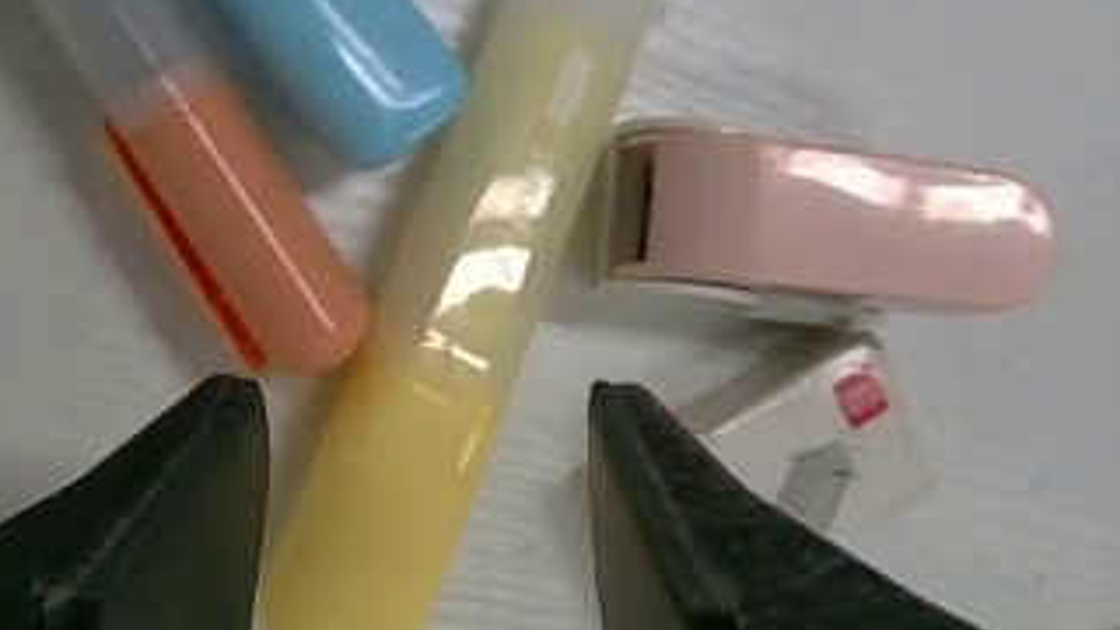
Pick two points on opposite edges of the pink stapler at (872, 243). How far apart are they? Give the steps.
Real size ~ 6.8 cm
Edge pixels: (608, 199), (1046, 273)
Size in the image = sqrt((1046 - 608)**2 + (273 - 199)**2) = 444 px
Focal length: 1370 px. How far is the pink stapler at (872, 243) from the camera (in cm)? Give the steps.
Distance = focal length * real size / size in the image = 1370 * 6.8 / 444 = 21.0 cm
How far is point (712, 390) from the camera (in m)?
0.23
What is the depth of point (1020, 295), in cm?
20.7
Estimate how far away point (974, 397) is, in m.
0.25
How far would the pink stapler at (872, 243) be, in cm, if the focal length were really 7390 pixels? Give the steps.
Distance = focal length * real size / size in the image = 7390 * 6.8 / 444 = 113.2 cm
